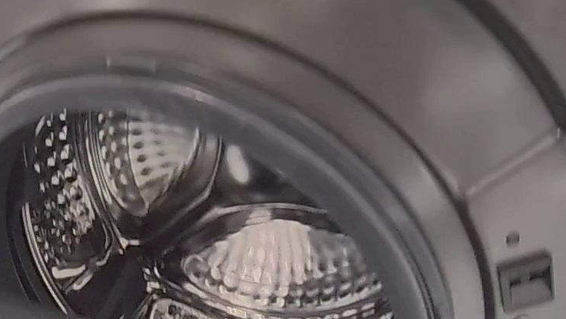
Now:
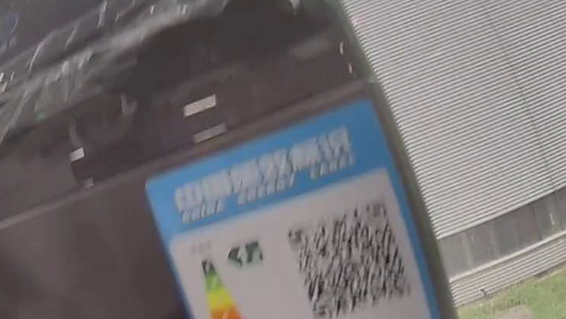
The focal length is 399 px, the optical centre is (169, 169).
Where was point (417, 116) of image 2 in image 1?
out of view
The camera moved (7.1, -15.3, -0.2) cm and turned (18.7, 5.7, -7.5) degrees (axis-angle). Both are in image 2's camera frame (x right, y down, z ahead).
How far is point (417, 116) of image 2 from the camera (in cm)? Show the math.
Match in image 1: out of view, so can't triangulate
Estimated depth ~ 78.5 cm
